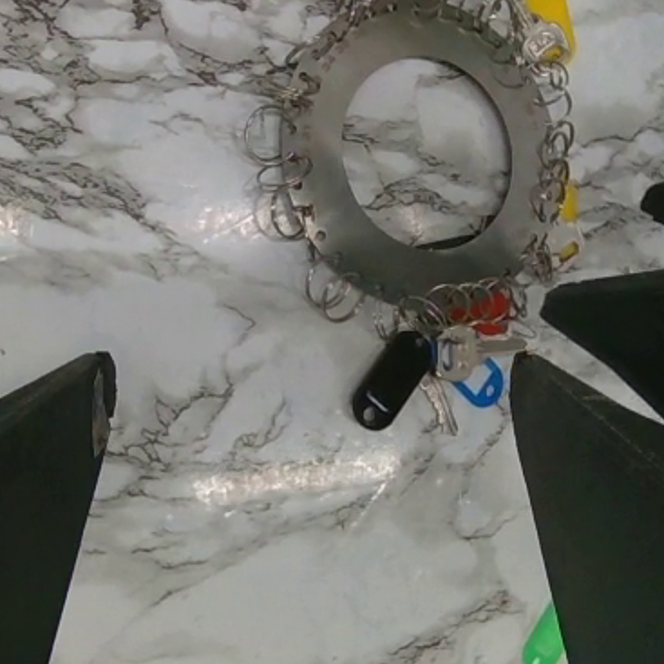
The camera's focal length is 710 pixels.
Consider two statements: the green-tagged key @ column 545, row 645 is to the right of the black-tagged key @ column 404, row 362, and the green-tagged key @ column 545, row 645 is to the left of the black-tagged key @ column 404, row 362. Which statement holds, the second claim or the first claim? -> The first claim
If one person said the green-tagged key @ column 545, row 645 is left of the black-tagged key @ column 404, row 362 and another said the black-tagged key @ column 404, row 362 is left of the green-tagged key @ column 545, row 645, which claim would be wrong, the second claim or the first claim? -> The first claim
If the image is read out row by row starting from the top, is the black-tagged key @ column 404, row 362 reached before the green-tagged key @ column 545, row 645? -> Yes
If the picture were flipped upside down, would the black-tagged key @ column 404, row 362 be below the green-tagged key @ column 545, row 645? -> Yes
